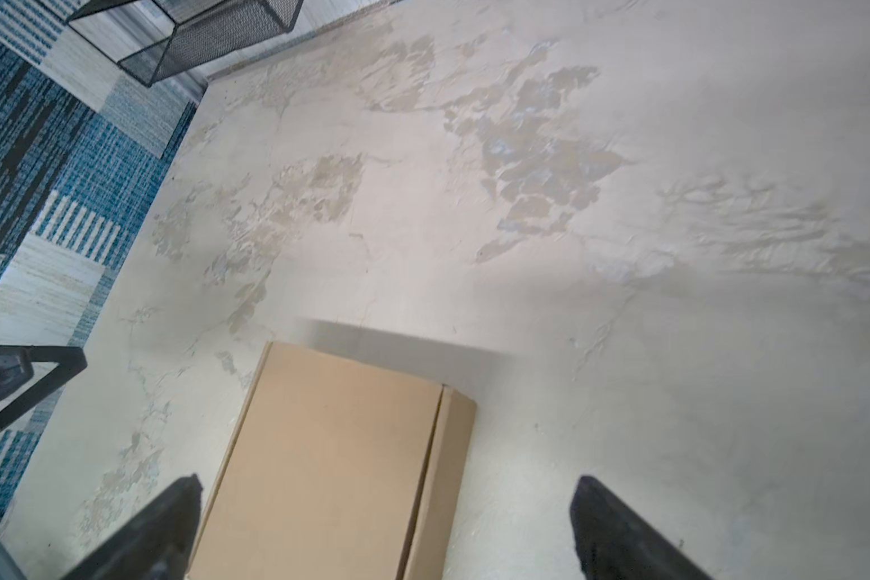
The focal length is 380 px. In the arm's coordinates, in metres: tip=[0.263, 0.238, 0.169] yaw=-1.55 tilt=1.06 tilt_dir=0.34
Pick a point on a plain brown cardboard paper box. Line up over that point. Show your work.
Plain brown cardboard paper box: at (324, 534)
Going straight down, the gripper lands at: (516, 507)
Gap right in the picture ≈ -0.095 m
Gap up in the picture ≈ -0.012 m
Picture right, in the arm's axes = (cos(yaw), sin(yaw)) = (cos(-1.55), sin(-1.55)) = (0.021, -1.000)
Picture up, in the arm's axes = (-sin(yaw), cos(yaw)) = (1.000, 0.021)
Move = gap right * picture right + gap up * picture up = -0.095 * (0.021, -1.000) + (-0.012) * (1.000, 0.021) = (-0.014, 0.095) m
New position = tip + move = (0.263, 0.238) + (-0.014, 0.095) = (0.249, 0.333) m
Distance to move = sqrt((-0.014)^2 + 0.095^2) = 0.096 m
Already lined up (within 0.02 m)? 0.096 >= 0.02, so no
